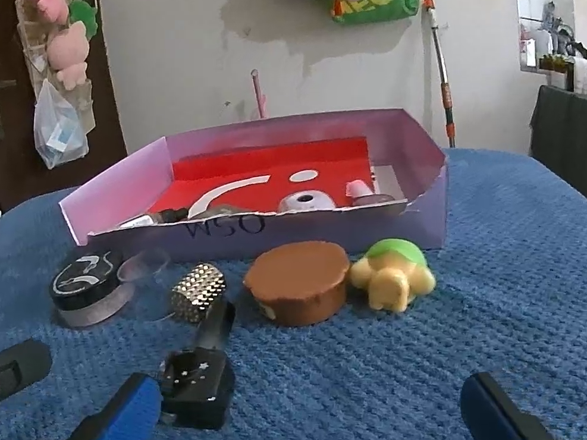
Q1. If the box drawn around the turtle toy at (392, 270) is expanded until it covers the gold studded cylinder at (194, 294) too, which vertical edge of the box stays where it was, the right or left one?
A1. Right.

Q2. Hit the turtle toy from its left side, as seen in the image: would it move toward the picture's middle?
A2. No.

